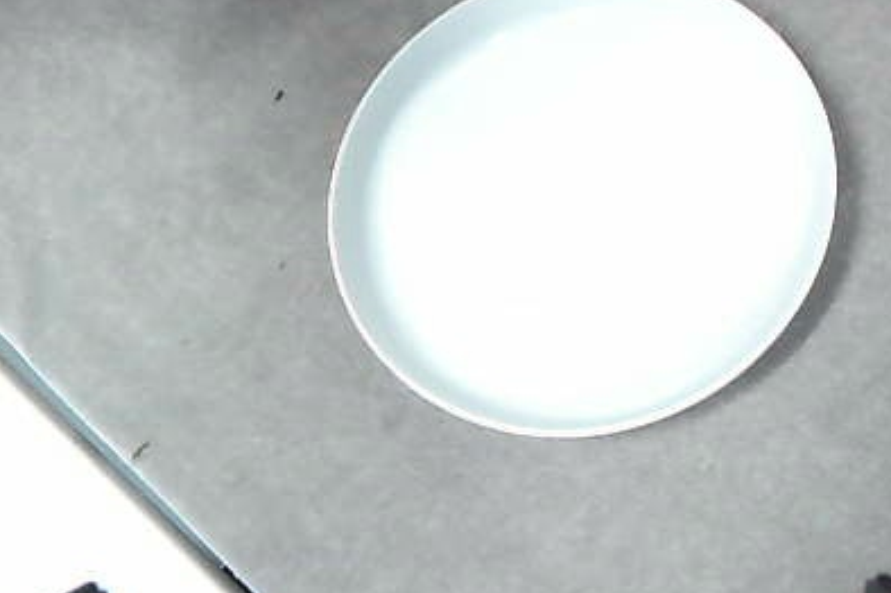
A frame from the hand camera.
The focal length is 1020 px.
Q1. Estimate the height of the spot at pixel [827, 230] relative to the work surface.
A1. approximately 1.7 cm

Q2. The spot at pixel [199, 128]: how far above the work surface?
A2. approximately 0.0 cm

